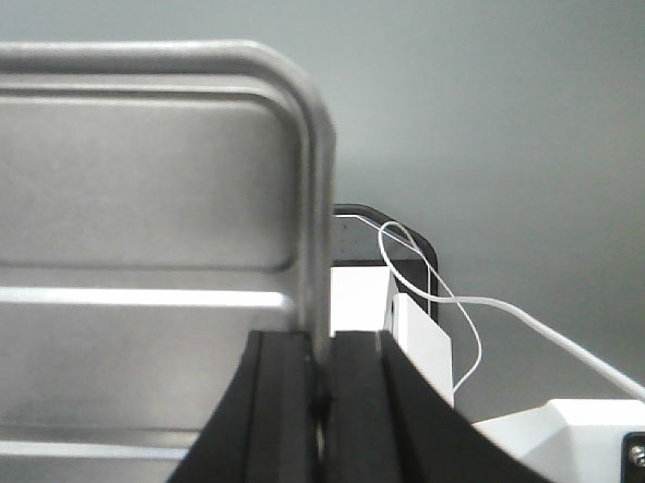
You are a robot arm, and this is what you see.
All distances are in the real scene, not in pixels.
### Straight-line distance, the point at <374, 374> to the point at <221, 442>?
Around 34 millimeters.

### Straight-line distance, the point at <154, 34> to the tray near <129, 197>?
Around 1027 millimeters.

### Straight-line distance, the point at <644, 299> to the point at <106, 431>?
Around 1241 millimeters.

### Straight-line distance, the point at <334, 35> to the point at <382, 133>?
Around 193 millimeters.

